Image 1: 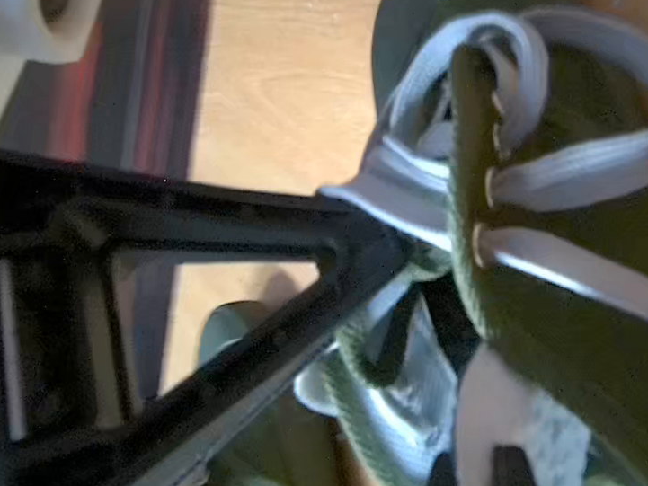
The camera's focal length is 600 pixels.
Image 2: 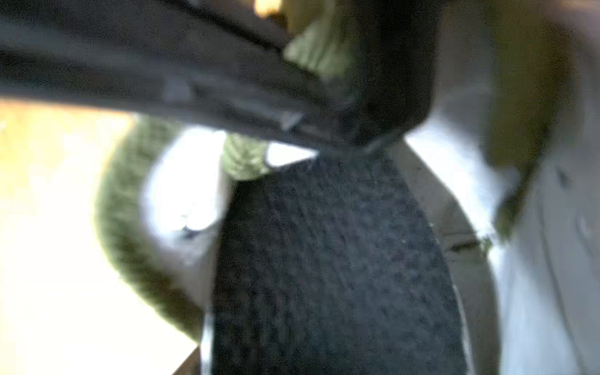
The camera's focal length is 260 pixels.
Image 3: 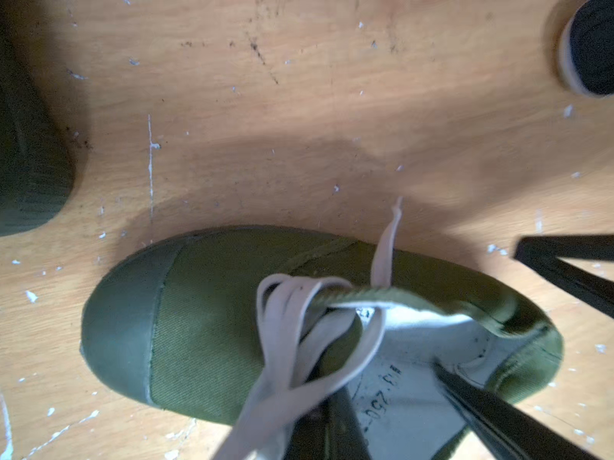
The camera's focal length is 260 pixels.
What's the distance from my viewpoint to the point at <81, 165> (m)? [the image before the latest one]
Around 0.201 meters.
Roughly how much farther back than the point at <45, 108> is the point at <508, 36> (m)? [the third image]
Around 0.025 meters.
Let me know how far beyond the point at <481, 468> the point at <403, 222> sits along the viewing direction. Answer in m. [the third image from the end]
Around 0.035 meters.
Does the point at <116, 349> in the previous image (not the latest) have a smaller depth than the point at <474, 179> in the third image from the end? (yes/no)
No.
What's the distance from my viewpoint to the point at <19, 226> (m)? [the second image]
Around 0.201 meters.
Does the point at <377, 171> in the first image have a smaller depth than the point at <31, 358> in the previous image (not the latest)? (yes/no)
Yes.
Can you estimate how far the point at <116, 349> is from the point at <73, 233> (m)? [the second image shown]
Around 0.084 meters.
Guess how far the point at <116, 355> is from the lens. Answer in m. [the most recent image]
Around 0.130 meters.
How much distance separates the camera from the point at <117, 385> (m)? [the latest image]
Around 0.135 meters.
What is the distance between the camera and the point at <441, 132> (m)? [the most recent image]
Around 0.177 meters.
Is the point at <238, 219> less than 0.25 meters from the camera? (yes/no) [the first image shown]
Yes.
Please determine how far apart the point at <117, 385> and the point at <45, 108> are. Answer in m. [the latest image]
Around 0.146 meters.
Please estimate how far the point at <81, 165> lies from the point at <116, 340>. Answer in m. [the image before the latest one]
Around 0.123 meters.
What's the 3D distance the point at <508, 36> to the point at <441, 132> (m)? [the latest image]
Around 0.079 meters.
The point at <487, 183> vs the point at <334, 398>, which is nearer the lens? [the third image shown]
The point at <334, 398>.
